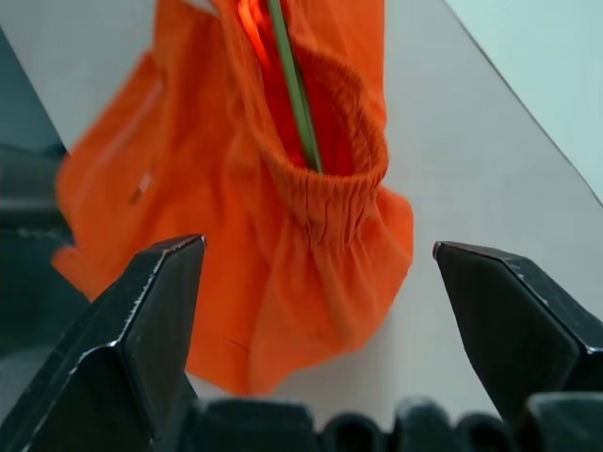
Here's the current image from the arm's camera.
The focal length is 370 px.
Is it pixel (181, 335) or pixel (168, 51) that's farther from the camera?
=> pixel (168, 51)
Give the depth of pixel (522, 385) relative to the camera. [centimeters]
=> 6.8 centimeters
For this photo, is pixel (123, 96) or pixel (158, 325) closer to the camera?
=> pixel (158, 325)
Which one is farther, camera-wise: pixel (202, 240) or pixel (117, 141)?
=> pixel (117, 141)
Any idea how far pixel (202, 240) is from pixel (117, 141) in centimeters?
=> 21.6 centimeters
How far off is pixel (158, 325) from pixel (522, 385) in centimeters?
=> 6.8 centimeters
